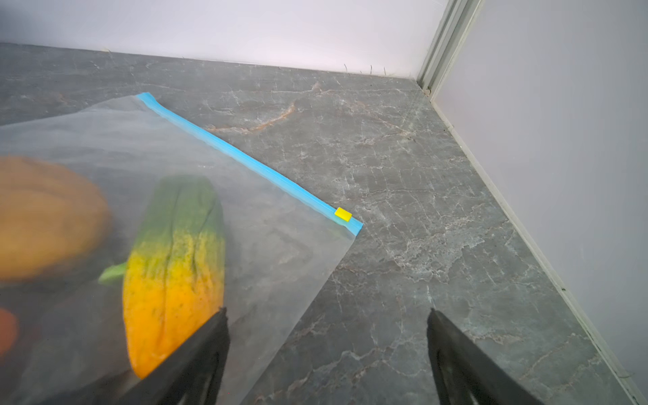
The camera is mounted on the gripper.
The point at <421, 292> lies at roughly 17.7 cm from the camera.
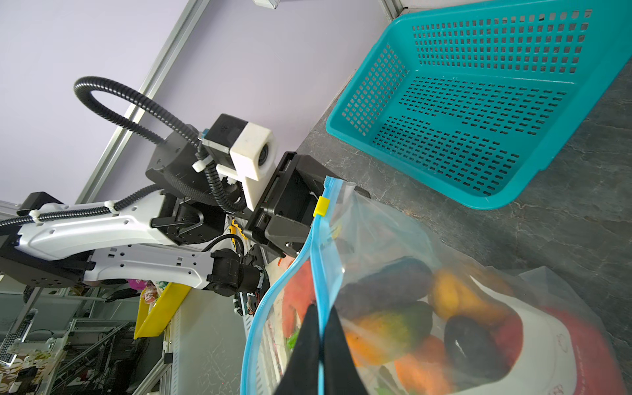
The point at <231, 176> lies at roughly 18.2 cm from the camera.
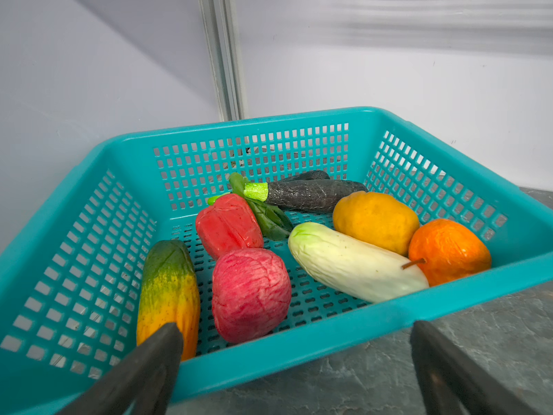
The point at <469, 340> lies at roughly 19.2 cm from the camera.
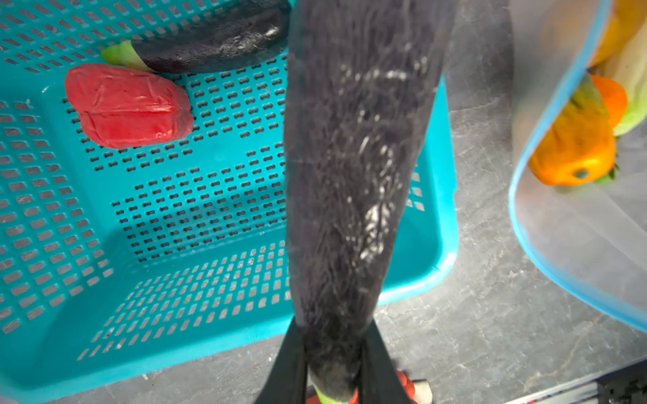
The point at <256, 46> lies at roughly 18.6 cm from the camera.
